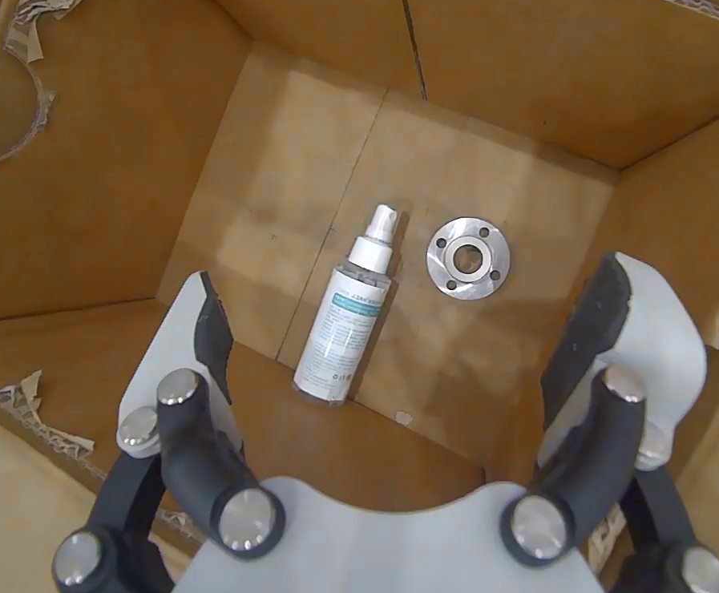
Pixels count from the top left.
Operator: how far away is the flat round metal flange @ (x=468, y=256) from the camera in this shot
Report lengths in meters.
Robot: That's 0.250 m.
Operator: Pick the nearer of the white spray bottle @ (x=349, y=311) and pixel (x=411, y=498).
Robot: Pixel (x=411, y=498) is in front.
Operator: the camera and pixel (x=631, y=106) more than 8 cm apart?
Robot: Yes
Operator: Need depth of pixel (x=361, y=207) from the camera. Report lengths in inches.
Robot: 10.8 in or so.
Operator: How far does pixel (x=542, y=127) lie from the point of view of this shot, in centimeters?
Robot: Around 21.5 cm.
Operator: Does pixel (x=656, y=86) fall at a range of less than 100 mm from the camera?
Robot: No
